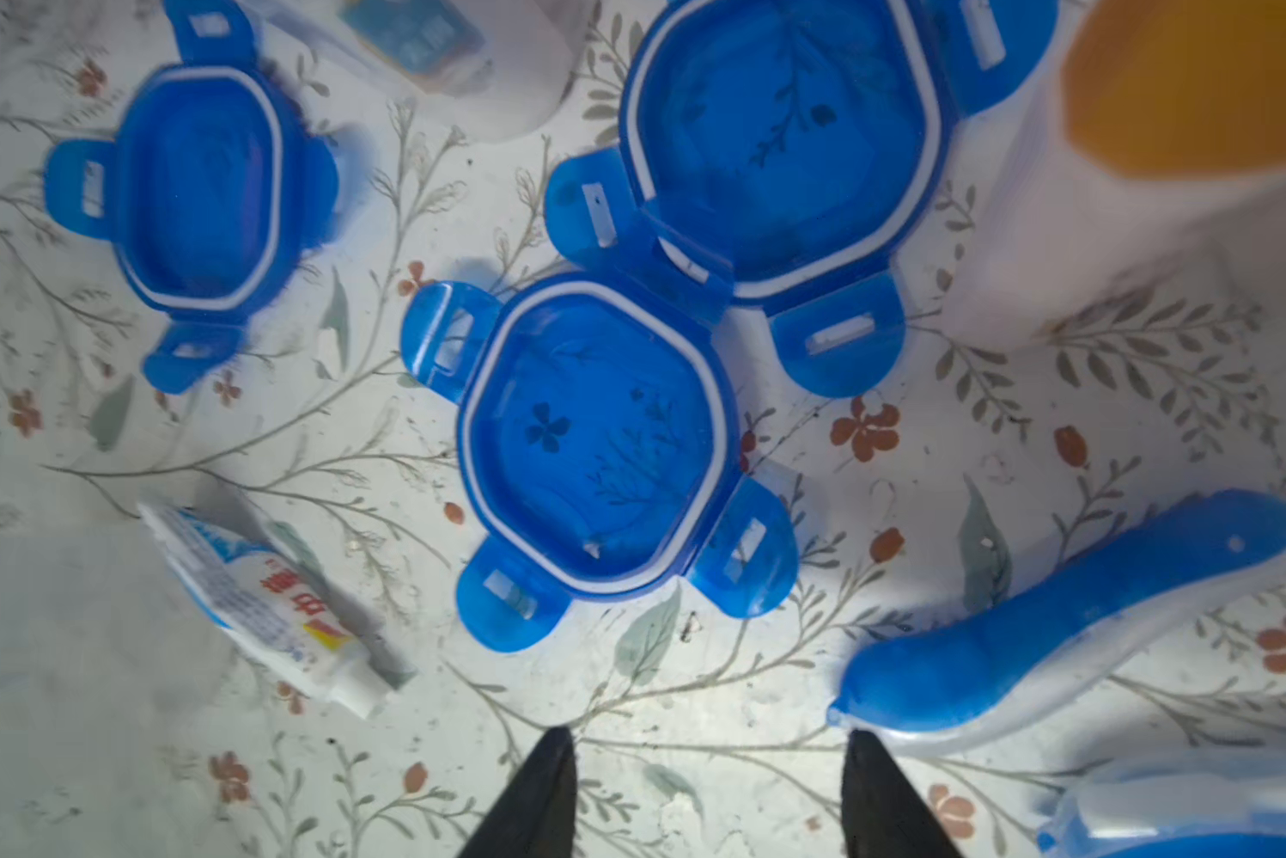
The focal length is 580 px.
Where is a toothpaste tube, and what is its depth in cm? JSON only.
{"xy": [248, 589], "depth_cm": 19.1}
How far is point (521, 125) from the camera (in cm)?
16.9
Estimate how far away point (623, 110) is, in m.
0.158
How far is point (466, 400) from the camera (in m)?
0.171
